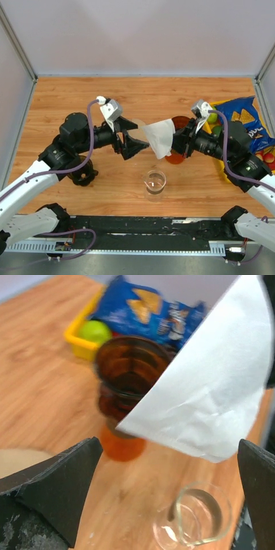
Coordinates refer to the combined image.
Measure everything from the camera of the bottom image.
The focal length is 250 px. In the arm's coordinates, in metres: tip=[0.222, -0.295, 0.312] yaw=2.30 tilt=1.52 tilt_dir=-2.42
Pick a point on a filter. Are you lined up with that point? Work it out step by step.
Filter: pixel (207, 398)
Going straight down, the gripper lands at: (128, 536)
Offset right in the picture: about 0.027 m
Offset up in the picture: about 0.035 m
Picture right, in the arm's axes = (cos(yaw), sin(yaw)) = (cos(2.30), sin(2.30)) = (-0.666, 0.746)
Picture up, in the arm's axes = (-sin(yaw), cos(yaw)) = (-0.746, -0.666)
Move = offset right * picture right + offset up * picture up = 0.027 * (-0.666, 0.746) + 0.035 * (-0.746, -0.666) = (-0.044, -0.003) m
Target = tip + move = (0.222, -0.295) + (-0.044, -0.003) = (0.178, -0.298) m
Distance to move = sqrt((-0.044)^2 + (-0.003)^2) = 0.044 m
Lined up (within 0.02 m)? 0.044 >= 0.02, so no
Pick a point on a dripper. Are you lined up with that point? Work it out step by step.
Dripper: pixel (130, 372)
Going straight down, the gripper lands at: (128, 536)
Offset right in the picture: about -0.028 m
Offset up in the picture: about 0.192 m
Picture right, in the arm's axes = (cos(yaw), sin(yaw)) = (cos(2.30), sin(2.30)) = (-0.666, 0.746)
Picture up, in the arm's axes = (-sin(yaw), cos(yaw)) = (-0.746, -0.666)
Move = offset right * picture right + offset up * picture up = -0.028 * (-0.666, 0.746) + 0.192 * (-0.746, -0.666) = (-0.125, -0.149) m
Target = tip + move = (0.222, -0.295) + (-0.125, -0.149) = (0.097, -0.444) m
Distance to move = sqrt((-0.125)^2 + (-0.149)^2) = 0.194 m
Lined up (within 0.02 m)? 0.194 >= 0.02, so no
